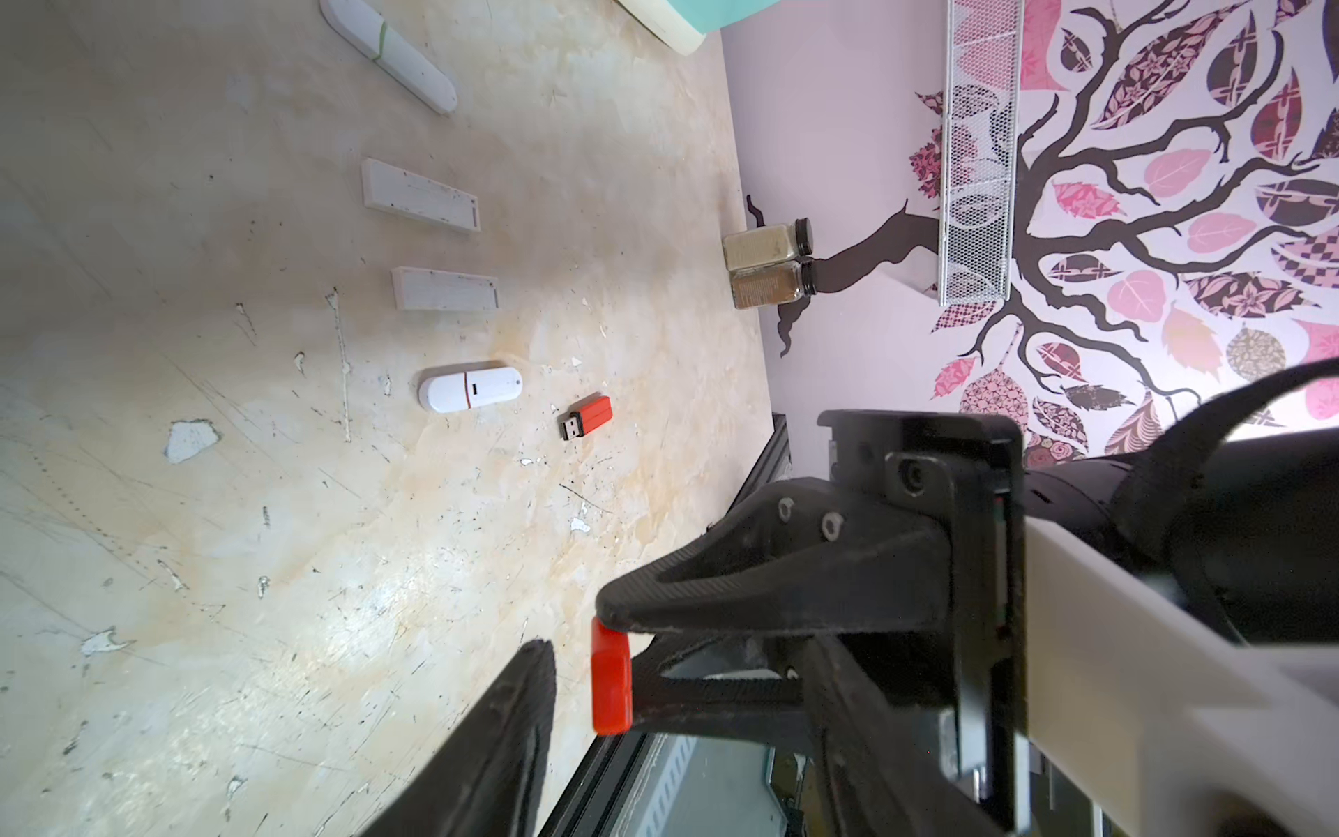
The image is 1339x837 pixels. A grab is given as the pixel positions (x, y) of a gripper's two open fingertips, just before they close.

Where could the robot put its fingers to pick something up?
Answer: [[418, 156], [427, 247]]

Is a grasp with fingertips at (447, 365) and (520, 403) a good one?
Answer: No

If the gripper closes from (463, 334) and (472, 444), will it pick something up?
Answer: Yes

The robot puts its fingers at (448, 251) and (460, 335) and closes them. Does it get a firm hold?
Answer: Yes

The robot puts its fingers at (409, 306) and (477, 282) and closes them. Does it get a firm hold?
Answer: No

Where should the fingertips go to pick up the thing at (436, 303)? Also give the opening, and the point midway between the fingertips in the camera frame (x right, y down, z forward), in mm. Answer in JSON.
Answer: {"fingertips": [[442, 251], [453, 335]], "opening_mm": 39, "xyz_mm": [-113, -51, 234]}

